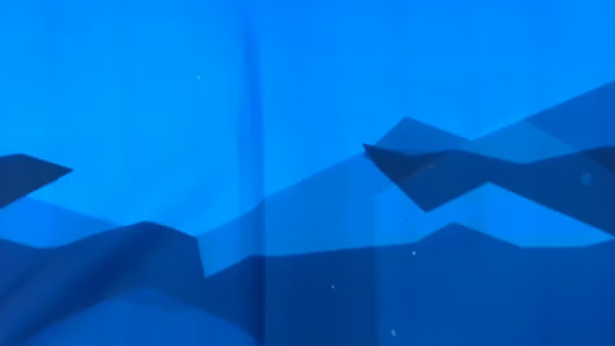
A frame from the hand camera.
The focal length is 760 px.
Question: How far off is the spot at <356, 192> from whoever took this picture? Report lengths in millimetres.
Answer: 447 mm

Question: Quick one: depth of the spot at <246, 21>? Report lengths in millimetres.
Answer: 454 mm

Question: How far is the spot at <358, 72> from me, looking through this camera? Report lengths in millimetres.
Answer: 451 mm

